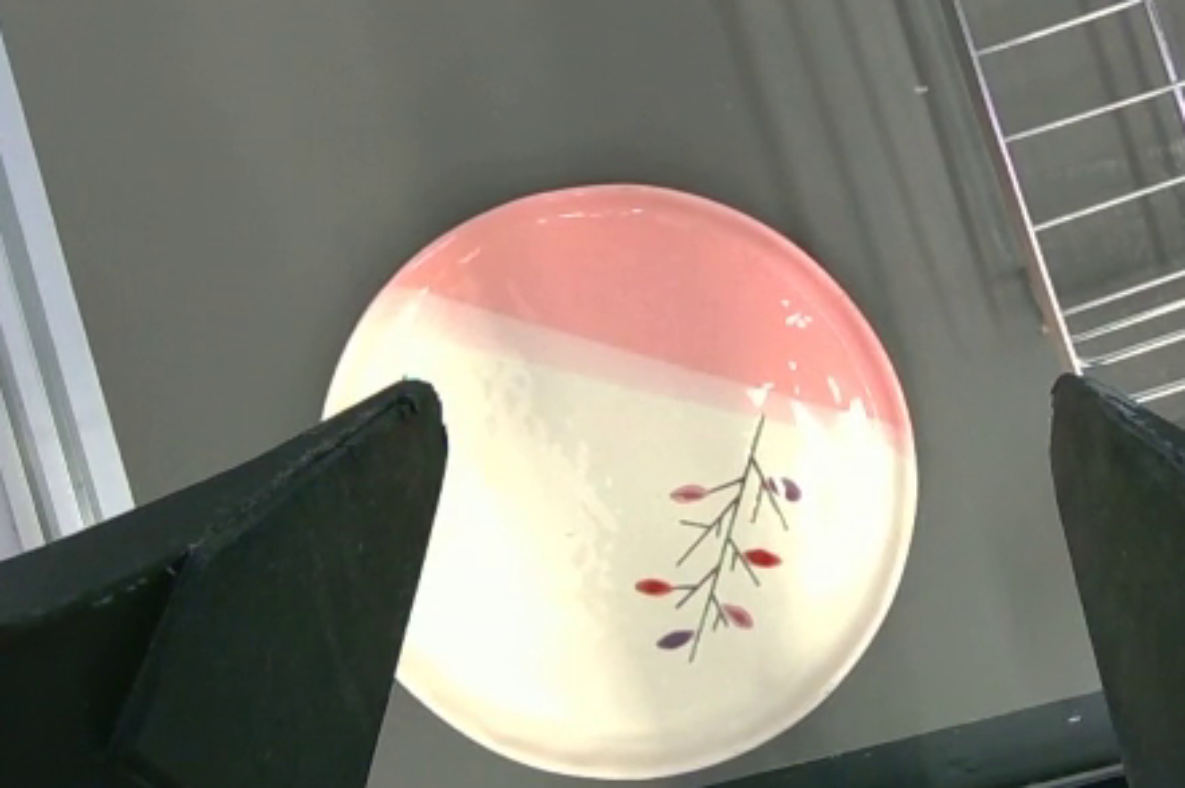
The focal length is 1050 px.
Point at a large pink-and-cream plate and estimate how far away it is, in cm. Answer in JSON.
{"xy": [671, 542], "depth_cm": 37.1}
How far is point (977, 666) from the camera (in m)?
0.377
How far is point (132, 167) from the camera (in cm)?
37.7
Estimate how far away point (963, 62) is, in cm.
36.7
